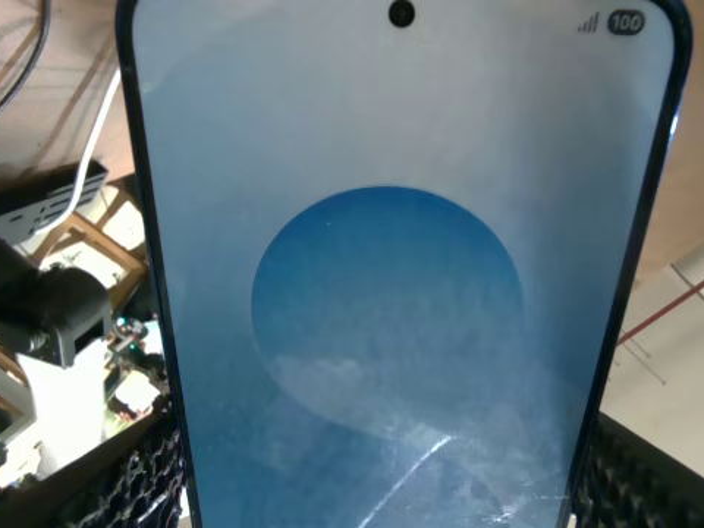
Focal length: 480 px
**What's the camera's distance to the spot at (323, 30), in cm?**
I'd say 6.2 cm.

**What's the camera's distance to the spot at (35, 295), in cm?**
I'd say 43.9 cm.

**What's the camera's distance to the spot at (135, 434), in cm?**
I'd say 8.1 cm.

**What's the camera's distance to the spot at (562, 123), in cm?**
I'd say 6.3 cm.

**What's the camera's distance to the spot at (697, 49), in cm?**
I'd say 70.3 cm.

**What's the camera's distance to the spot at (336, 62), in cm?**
I'd say 6.4 cm.

